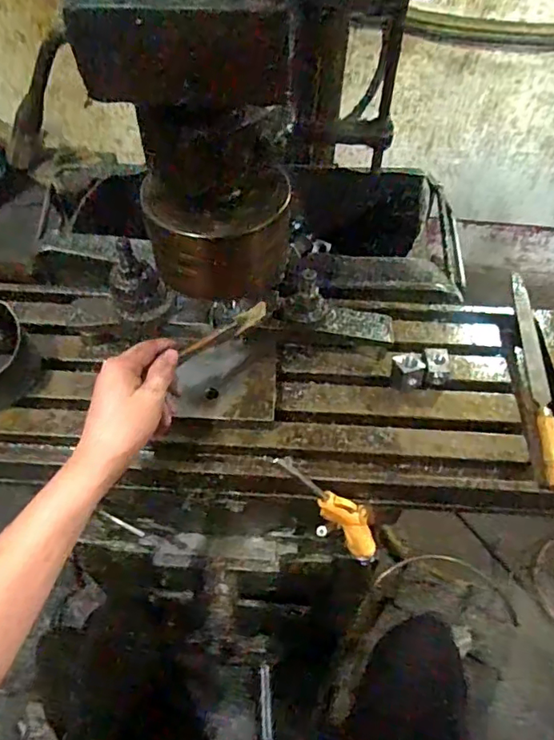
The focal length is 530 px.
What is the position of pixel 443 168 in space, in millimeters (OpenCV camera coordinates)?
(512, -621, 1667)

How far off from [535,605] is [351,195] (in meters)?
1.106

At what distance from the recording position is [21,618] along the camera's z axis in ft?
1.171

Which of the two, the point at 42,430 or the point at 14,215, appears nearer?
the point at 42,430

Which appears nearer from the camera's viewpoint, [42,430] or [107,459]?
[107,459]

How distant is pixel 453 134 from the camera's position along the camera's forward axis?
1581 mm

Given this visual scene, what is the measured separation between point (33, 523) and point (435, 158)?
1.611 m

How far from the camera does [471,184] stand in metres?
1.699

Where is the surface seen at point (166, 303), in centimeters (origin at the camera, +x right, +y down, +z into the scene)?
(-11.5, -6.9, 55.5)

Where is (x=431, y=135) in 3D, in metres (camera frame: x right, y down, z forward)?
(0.456, -0.689, 1.592)

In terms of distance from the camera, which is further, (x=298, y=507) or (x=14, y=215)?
(x=14, y=215)

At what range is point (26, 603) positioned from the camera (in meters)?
0.358

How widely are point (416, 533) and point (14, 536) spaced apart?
133.3 centimetres

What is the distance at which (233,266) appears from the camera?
55.6 cm

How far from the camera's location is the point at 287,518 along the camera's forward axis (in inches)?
25.10

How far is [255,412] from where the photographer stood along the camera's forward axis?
53.2cm

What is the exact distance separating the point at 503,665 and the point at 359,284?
1.109 metres

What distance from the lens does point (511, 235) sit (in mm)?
1855

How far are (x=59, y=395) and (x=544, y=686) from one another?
4.131 feet

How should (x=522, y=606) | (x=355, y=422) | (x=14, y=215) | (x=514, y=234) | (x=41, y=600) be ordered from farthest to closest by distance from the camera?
(x=514, y=234) > (x=14, y=215) > (x=522, y=606) > (x=355, y=422) > (x=41, y=600)

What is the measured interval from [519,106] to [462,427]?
4.332 ft

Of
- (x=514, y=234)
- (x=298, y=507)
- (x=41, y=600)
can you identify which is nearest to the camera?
(x=41, y=600)

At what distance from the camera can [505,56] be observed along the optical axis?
1398 mm
